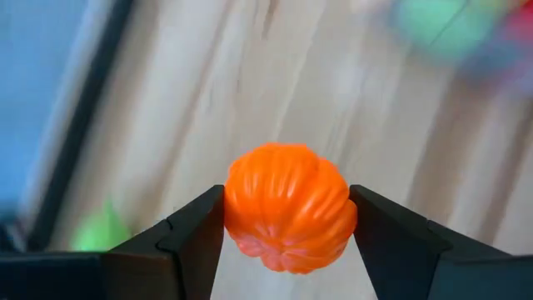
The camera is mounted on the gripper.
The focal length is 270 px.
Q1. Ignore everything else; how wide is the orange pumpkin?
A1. Just about 4.6 cm.

